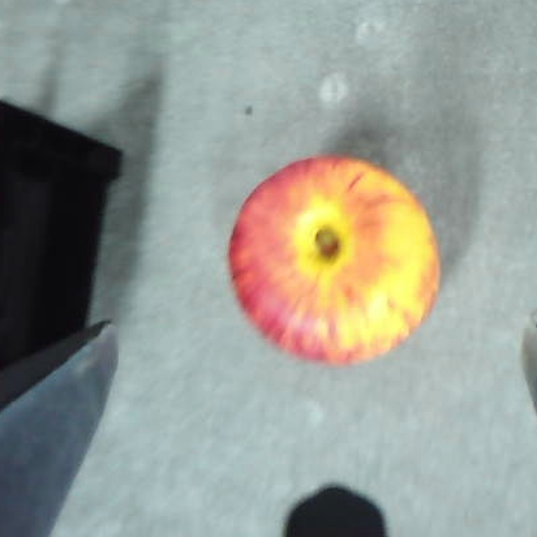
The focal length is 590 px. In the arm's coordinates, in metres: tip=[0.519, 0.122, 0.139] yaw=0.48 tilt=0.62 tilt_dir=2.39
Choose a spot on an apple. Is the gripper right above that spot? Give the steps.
Apple: pixel (335, 260)
Going straight down, the gripper lands at: (359, 339)
Gap right in the picture ≈ -0.006 m
Gap up in the picture ≈ 0.023 m
Picture right, in the arm's axes = (cos(yaw), sin(yaw)) = (cos(0.48), sin(0.48)) = (0.887, 0.462)
Picture up, in the arm's axes = (-sin(yaw), cos(yaw)) = (-0.462, 0.887)
Move = gap right × picture right + gap up × picture up = -0.006 × (0.887, 0.462) + 0.023 × (-0.462, 0.887) = (-0.016, 0.018) m
Goal = tip + move = (0.519, 0.122) + (-0.016, 0.018) = (0.503, 0.140) m
Distance to move = √((-0.016)² + 0.018²) = 0.024 m
Lined up (within 0.02 m)? 0.024 ≥ 0.02, so no
